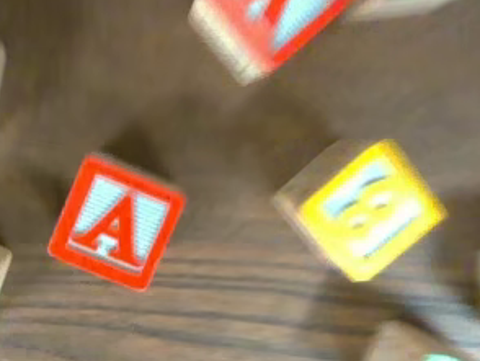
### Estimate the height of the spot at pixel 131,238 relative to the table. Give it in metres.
0.030

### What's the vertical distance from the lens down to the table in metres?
0.177

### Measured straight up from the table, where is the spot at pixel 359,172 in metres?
0.031

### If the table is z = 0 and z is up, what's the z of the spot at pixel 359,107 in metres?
0.000

